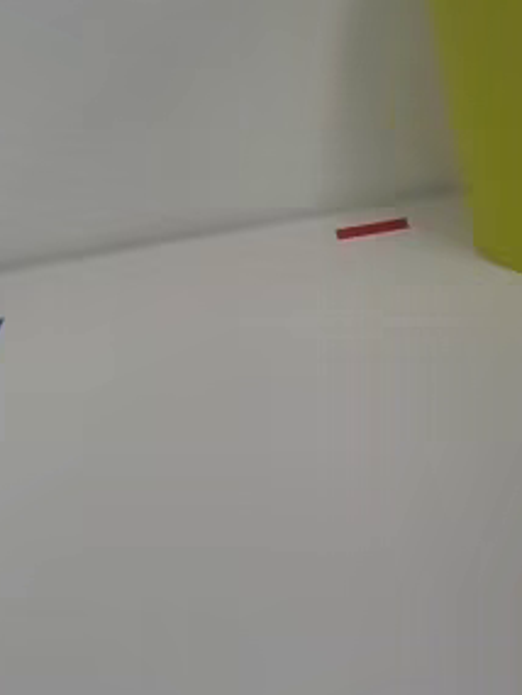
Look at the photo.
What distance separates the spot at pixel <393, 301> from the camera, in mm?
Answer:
515 millimeters
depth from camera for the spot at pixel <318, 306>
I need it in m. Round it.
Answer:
0.53 meters
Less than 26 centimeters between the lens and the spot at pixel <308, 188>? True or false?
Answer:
false
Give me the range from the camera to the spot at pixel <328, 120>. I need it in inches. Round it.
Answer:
25 inches
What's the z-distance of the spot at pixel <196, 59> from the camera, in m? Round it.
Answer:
0.61 meters
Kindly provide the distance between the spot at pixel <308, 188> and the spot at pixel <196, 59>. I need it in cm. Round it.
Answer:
11 centimeters
